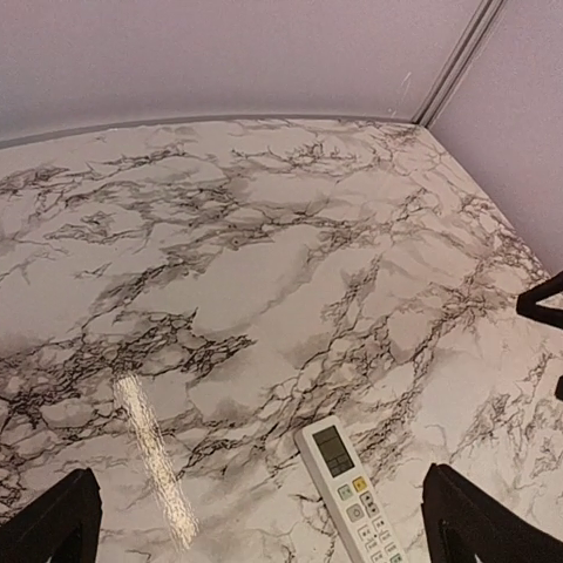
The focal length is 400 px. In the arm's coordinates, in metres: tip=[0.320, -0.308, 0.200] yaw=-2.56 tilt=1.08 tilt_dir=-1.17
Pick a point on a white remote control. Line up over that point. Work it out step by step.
White remote control: pixel (341, 481)
Spot straight below the gripper: (181, 522)
Error right in the picture ≈ 0.114 m
Error up in the picture ≈ 0.030 m
Picture right, in the arm's axes = (cos(yaw), sin(yaw)) = (cos(-2.56), sin(-2.56)) = (-0.836, -0.549)
Picture up, in the arm's axes = (-sin(yaw), cos(yaw)) = (0.549, -0.836)
Move = error right * picture right + error up * picture up = 0.114 * (-0.836, -0.549) + 0.030 * (0.549, -0.836) = (-0.079, -0.088) m
Goal = tip + move = (0.320, -0.308) + (-0.079, -0.088) = (0.241, -0.396) m
Distance to move = sqrt((-0.079)^2 + (-0.088)^2) = 0.118 m
Lined up already (within 0.02 m)? 0.118 >= 0.02, so no
